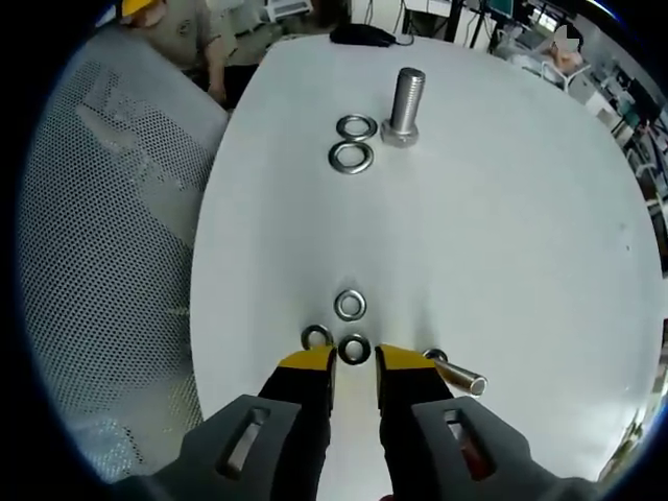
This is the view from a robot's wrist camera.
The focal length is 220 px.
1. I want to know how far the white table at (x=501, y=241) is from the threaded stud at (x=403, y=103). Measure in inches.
Around 5.0 inches.
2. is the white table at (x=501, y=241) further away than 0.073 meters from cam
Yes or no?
Yes
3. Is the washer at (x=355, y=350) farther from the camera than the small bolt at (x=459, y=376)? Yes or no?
Yes
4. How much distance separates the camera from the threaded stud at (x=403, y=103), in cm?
About 13.1 centimeters from the camera.
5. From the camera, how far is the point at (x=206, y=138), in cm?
Maybe 18.2 centimeters.
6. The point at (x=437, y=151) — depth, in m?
0.167 meters, roughly.
